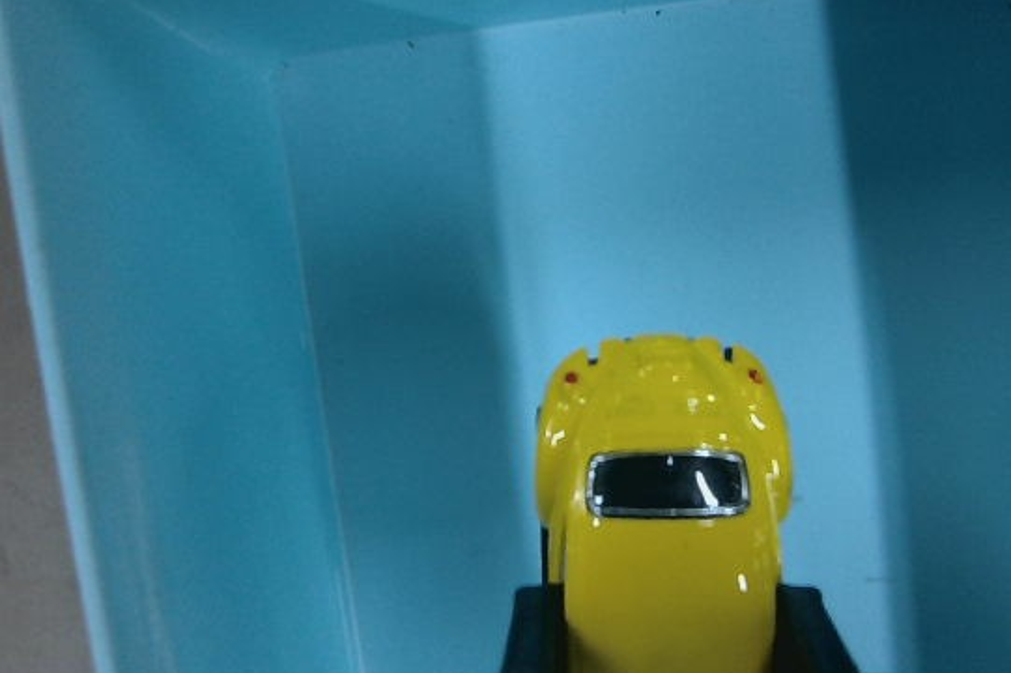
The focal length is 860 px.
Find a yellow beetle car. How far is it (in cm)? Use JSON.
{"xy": [662, 455], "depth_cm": 14.5}
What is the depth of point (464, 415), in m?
0.251
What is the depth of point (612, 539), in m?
0.143
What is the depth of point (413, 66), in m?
0.242
